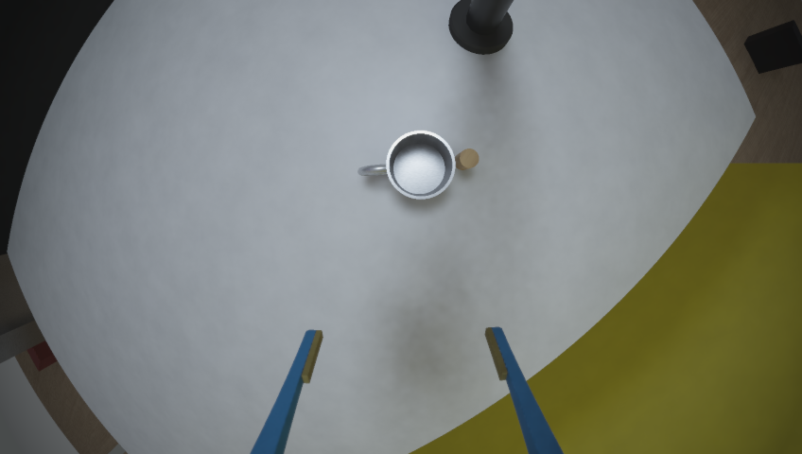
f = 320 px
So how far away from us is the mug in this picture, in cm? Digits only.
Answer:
41.3
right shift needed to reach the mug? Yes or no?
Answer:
yes
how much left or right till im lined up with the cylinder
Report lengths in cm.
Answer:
right by 7.5
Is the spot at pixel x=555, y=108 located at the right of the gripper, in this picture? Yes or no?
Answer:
yes
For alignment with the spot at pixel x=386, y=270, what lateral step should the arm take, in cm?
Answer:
left by 2.1
